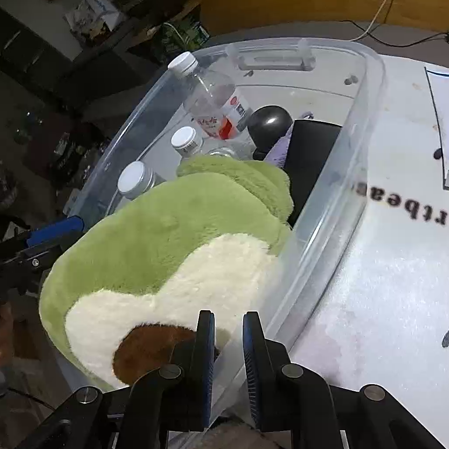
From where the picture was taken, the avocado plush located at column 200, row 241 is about 14.6 centimeters away.
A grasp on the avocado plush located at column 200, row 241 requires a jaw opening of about 9.8 centimeters.
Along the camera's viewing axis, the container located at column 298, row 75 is 22.5 centimeters out.
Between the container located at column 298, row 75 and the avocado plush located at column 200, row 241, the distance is 20.7 centimeters.
